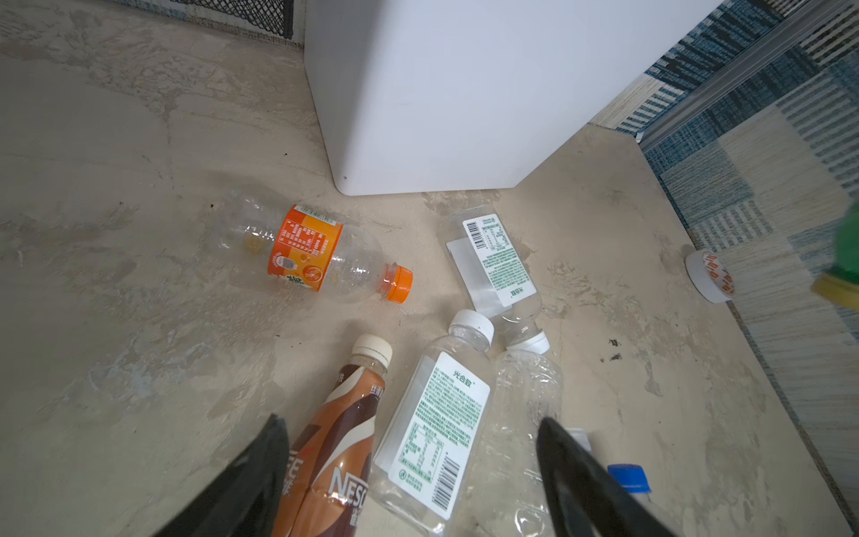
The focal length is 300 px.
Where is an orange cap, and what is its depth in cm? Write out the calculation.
Location: (401, 286)
Opposite edges: (395, 302), (406, 269)
Size in the image = √((406 − 395)² + (302 − 269)²) = 35 px
Actual size ≈ 2.8 cm
Depth = focal length × actual size ÷ size in the image = 300 × 2.8 ÷ 35 = 24.0 cm
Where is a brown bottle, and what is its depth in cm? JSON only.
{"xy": [323, 493], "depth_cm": 16.8}
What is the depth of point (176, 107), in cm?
28.7
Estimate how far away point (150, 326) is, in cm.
21.4
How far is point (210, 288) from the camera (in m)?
0.24
